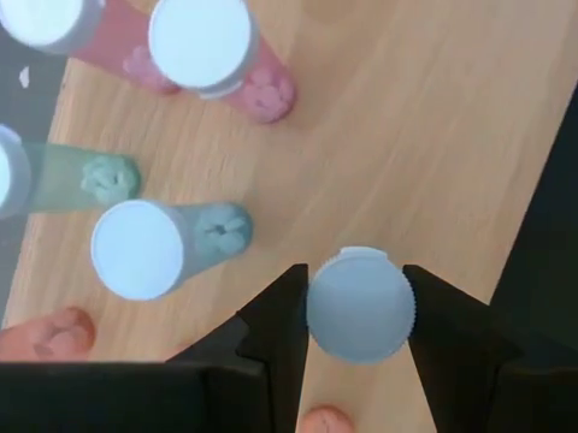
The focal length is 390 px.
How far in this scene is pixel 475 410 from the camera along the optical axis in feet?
0.215

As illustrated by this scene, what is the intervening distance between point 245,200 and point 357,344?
3.25 inches

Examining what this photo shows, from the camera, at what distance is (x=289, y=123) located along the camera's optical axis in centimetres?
14.9

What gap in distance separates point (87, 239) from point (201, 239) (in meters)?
0.083

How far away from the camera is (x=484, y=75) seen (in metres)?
0.134

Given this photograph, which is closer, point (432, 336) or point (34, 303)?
point (432, 336)

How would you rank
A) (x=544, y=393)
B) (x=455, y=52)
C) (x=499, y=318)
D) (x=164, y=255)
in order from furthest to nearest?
(x=455, y=52) > (x=164, y=255) > (x=499, y=318) > (x=544, y=393)

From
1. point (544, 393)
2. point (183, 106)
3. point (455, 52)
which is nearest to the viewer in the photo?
point (544, 393)

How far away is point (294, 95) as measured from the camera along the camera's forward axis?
14.7 centimetres

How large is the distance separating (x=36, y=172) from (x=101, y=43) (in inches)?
1.56

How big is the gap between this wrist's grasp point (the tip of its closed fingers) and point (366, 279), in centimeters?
2.1

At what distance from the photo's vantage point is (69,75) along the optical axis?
16.8cm

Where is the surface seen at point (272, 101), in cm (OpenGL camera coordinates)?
(-0.6, 4.1, -14.0)

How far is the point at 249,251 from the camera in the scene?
0.155m

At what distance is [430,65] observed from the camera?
0.138 metres

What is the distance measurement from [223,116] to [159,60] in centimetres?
6.1

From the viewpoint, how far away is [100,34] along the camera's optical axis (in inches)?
4.27

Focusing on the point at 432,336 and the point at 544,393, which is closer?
the point at 544,393

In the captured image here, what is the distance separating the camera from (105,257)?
3.83 inches

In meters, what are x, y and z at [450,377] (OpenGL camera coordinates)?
(0.032, -0.032, -0.075)

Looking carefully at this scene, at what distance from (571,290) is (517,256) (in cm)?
3.4

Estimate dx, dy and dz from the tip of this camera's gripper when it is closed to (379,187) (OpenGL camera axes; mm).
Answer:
(15, 31, -35)

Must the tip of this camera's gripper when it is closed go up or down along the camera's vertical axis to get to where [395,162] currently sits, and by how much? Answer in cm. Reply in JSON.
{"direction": "up", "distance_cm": 4.0}

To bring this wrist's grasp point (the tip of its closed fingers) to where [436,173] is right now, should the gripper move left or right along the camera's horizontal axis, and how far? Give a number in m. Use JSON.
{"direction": "right", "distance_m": 0.035}

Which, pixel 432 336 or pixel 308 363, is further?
pixel 308 363

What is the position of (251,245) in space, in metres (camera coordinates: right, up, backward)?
(-0.015, -0.012, -0.155)

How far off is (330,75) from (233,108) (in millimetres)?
40
